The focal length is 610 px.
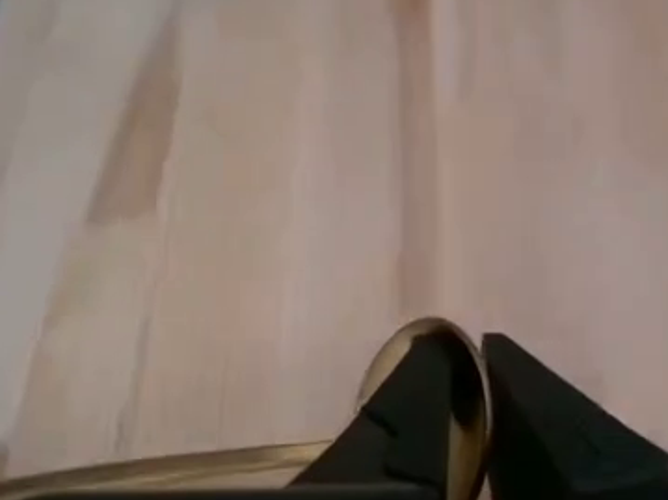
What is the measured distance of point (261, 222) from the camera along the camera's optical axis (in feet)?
0.563

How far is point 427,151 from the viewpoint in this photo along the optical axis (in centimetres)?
15.5

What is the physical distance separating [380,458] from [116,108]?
19.5cm

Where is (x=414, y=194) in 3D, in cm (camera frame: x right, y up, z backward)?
(2.0, 1.4, -15.1)

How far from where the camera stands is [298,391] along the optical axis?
14.5cm

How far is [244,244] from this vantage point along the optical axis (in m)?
0.171

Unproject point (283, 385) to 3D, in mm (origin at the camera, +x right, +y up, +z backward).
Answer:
(-12, -33, -147)

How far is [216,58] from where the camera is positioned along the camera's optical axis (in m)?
0.210

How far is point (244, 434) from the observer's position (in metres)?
0.147

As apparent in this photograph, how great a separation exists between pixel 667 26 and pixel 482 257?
0.071 metres

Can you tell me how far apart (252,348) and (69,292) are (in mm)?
74

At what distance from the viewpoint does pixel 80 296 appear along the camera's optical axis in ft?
0.635

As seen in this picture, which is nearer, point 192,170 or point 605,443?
point 605,443

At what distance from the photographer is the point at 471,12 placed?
166 millimetres

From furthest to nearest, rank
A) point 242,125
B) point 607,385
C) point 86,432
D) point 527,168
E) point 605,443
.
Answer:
point 242,125 → point 86,432 → point 527,168 → point 607,385 → point 605,443

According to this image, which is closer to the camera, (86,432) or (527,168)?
(527,168)

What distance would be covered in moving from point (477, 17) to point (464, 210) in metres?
0.060

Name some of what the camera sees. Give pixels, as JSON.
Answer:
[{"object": "gold spoon", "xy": [466, 434]}]
